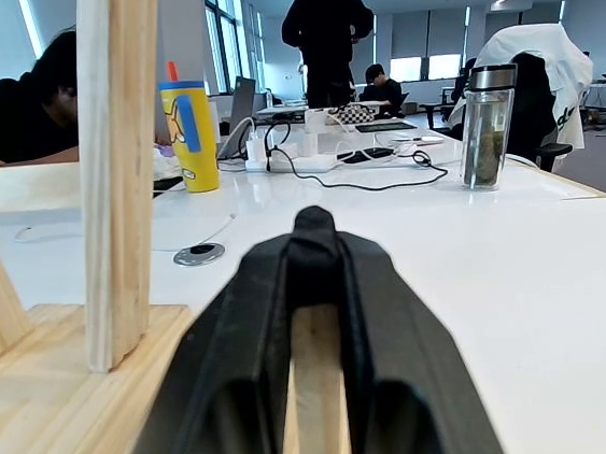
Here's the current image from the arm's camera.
**Question:** How far does the camera sit from point 127,421?
**Answer:** Measured from the camera, point 127,421 is 155 millimetres away.

**Question:** Point 90,47 vs point 313,316: how much deeper into the scene is the first?
**Answer:** Along the optical axis, point 90,47 lies beyond point 313,316 by 61 millimetres.

**Question:** Guess how far point 130,269 is from the lens.
**Answer:** From where the picture was taken, point 130,269 is about 182 millimetres away.

